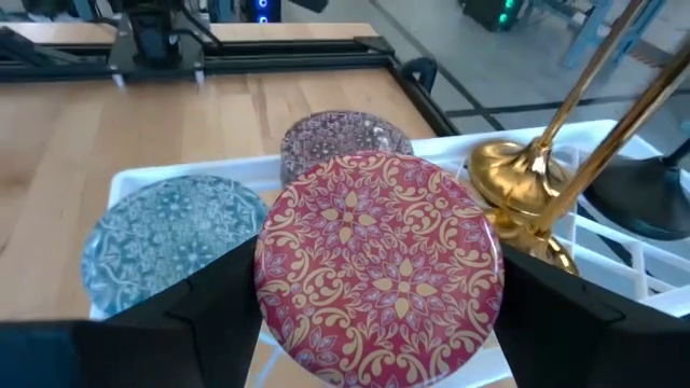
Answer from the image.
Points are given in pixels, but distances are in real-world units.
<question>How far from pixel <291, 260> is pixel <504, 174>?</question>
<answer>Estimated: 16.1 centimetres.</answer>
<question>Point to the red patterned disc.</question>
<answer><380, 271></answer>
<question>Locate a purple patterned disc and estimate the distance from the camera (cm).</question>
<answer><345, 134>, 16.2 centimetres</answer>
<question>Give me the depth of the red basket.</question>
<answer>I don't see any red basket in this image.</answer>
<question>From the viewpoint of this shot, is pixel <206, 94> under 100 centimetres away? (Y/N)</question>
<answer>Y.</answer>
